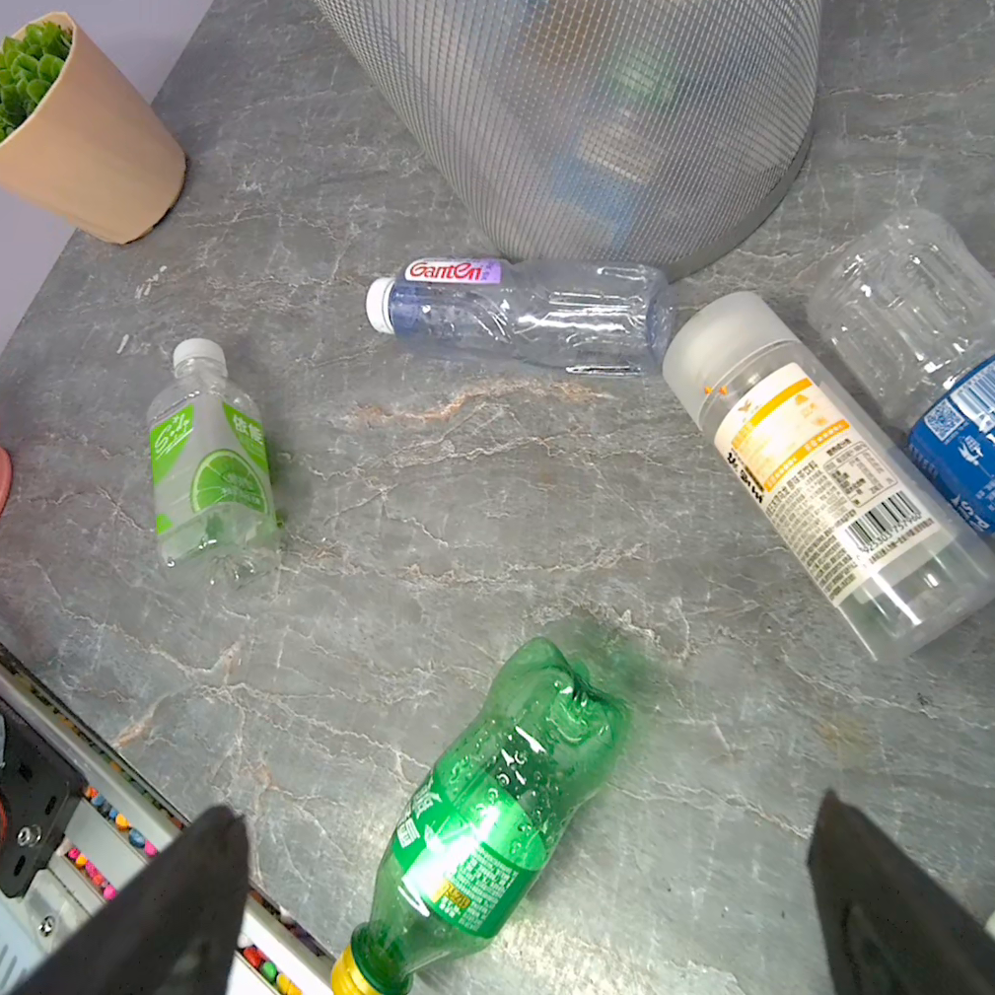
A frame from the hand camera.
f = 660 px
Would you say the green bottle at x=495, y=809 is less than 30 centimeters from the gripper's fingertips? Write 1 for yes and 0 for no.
1
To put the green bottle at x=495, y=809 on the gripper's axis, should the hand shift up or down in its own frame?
down
